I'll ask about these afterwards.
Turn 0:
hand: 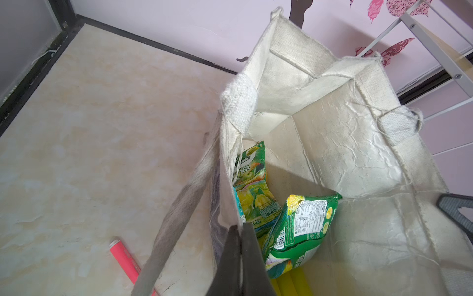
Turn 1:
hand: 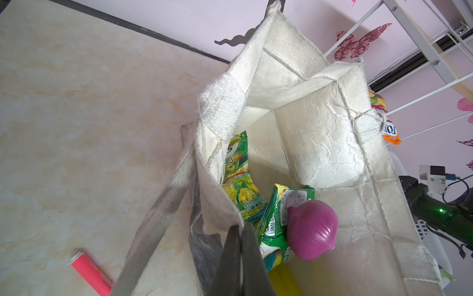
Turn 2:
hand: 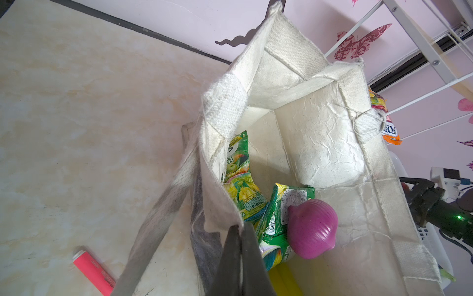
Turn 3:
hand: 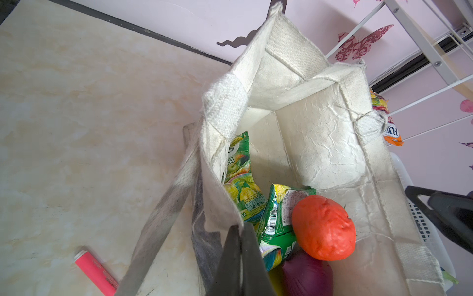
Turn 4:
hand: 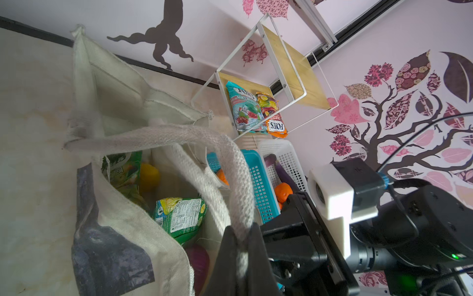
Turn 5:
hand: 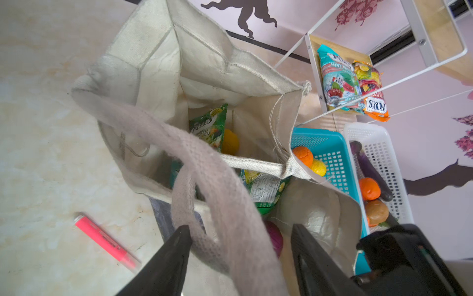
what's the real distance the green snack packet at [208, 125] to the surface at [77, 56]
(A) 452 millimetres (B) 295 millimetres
B
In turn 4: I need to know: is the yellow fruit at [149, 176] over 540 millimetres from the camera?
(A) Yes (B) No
B
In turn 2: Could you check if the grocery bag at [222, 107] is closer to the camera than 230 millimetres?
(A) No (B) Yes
B
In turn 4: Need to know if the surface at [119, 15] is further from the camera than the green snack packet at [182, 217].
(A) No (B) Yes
B
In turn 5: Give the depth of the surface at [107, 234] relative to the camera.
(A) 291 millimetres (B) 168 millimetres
A
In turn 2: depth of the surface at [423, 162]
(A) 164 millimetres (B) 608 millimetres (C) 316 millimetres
B
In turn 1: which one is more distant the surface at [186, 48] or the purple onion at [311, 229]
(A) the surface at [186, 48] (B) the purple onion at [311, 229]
A
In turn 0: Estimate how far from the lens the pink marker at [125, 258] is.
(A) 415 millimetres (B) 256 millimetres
B
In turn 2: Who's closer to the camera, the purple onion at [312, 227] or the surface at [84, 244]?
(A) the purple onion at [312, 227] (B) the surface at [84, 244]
A
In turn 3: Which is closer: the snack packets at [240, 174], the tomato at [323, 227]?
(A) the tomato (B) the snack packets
A
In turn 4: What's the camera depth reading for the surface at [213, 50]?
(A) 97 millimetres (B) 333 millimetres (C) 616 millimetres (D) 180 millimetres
C
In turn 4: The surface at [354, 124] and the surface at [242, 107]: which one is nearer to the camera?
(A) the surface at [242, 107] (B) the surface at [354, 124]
A
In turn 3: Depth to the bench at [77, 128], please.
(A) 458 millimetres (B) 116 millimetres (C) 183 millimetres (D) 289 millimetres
D
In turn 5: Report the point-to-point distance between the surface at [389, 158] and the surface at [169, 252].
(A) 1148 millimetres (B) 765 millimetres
B
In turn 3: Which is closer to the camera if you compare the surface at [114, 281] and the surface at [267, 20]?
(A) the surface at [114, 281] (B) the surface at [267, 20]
B
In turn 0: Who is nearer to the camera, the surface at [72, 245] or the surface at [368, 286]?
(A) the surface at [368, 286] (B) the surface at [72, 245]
A
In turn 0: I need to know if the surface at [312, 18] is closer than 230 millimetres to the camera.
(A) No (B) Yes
A
